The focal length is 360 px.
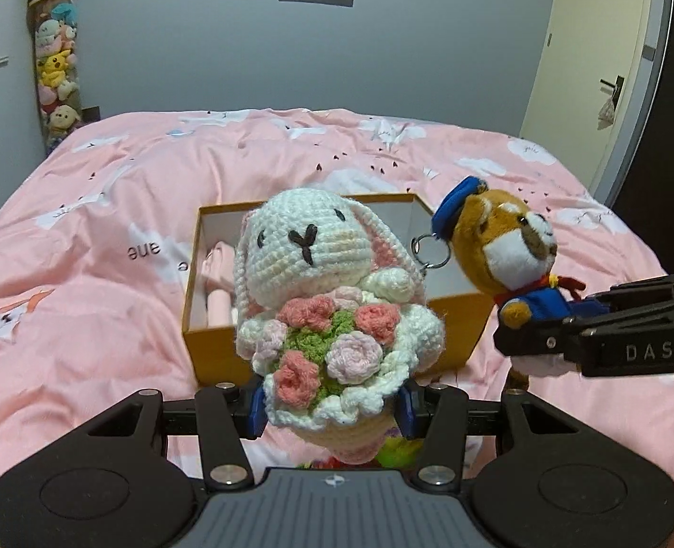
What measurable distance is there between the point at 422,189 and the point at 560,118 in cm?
207.9

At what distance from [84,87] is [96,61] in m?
0.176

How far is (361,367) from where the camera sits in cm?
10.2

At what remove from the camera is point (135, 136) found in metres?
0.768

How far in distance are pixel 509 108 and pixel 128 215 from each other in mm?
2678

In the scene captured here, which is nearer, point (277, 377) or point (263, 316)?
point (277, 377)

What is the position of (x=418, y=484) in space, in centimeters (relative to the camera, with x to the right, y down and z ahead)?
(1.6, 4.0, 5.8)

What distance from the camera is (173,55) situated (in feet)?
5.146

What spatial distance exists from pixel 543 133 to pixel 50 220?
2779 mm

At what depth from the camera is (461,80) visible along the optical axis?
2.044 meters

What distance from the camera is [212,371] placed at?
29.4cm

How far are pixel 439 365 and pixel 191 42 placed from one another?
205.1 centimetres

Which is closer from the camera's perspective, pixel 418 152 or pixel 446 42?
pixel 418 152

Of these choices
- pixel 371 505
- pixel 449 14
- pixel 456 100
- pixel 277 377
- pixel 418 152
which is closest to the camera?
pixel 371 505

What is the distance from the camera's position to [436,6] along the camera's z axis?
168.8 centimetres

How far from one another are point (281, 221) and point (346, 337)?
0.051 m

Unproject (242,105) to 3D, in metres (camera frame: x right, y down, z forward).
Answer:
(-0.553, -0.999, 1.877)

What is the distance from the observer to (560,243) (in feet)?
1.852

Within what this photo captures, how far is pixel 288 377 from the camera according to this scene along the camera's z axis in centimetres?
10.5

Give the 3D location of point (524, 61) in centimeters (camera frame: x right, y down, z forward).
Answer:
(137.6, -157.7, 198.9)

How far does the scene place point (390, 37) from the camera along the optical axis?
5.877 ft

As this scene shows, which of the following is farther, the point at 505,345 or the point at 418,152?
the point at 418,152

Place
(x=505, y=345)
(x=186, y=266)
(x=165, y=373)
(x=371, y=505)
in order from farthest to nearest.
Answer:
1. (x=186, y=266)
2. (x=165, y=373)
3. (x=505, y=345)
4. (x=371, y=505)
